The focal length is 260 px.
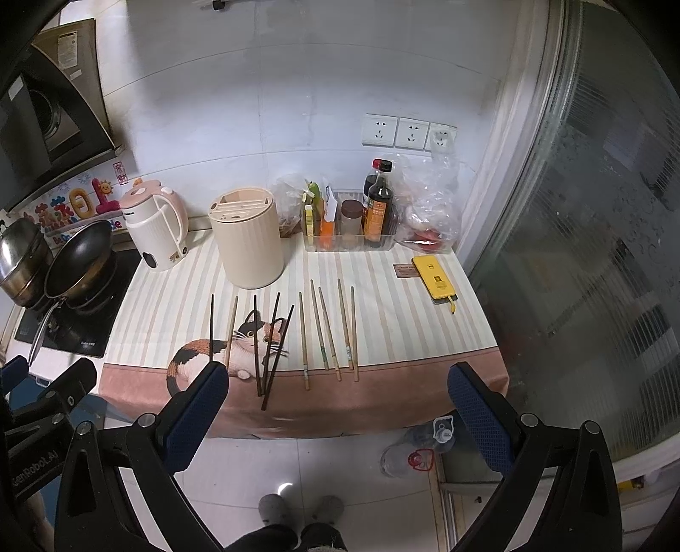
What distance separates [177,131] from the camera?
1.517ft

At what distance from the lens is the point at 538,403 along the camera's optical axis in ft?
1.59

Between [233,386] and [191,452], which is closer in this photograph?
[191,452]

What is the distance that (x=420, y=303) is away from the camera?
571 mm

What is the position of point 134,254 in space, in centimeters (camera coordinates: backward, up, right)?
(-61.7, 9.9, -62.6)

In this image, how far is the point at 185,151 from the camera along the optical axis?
0.51 meters

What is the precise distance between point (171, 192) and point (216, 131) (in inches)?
7.03

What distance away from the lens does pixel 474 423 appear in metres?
0.08

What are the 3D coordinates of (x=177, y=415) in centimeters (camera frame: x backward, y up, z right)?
(-7.0, -4.4, -5.6)

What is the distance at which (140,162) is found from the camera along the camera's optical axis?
0.49 metres

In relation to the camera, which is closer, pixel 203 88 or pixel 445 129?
pixel 203 88

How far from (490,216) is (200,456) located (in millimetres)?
1407

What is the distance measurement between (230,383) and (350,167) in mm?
569

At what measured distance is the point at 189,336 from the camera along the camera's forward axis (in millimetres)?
479

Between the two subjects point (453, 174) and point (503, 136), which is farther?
point (453, 174)

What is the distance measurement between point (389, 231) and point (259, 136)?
396 mm

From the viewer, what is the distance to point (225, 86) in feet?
1.34

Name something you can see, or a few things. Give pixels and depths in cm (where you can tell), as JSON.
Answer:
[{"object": "yellow phone", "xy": [435, 278], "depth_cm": 59.7}, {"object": "cream cylindrical utensil holder", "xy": [248, 238], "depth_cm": 46.0}, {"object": "light bamboo chopsticks", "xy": [328, 329], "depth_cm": 51.4}, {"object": "dark chopsticks", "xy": [268, 346], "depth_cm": 48.2}, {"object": "glass door", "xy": [595, 212]}]
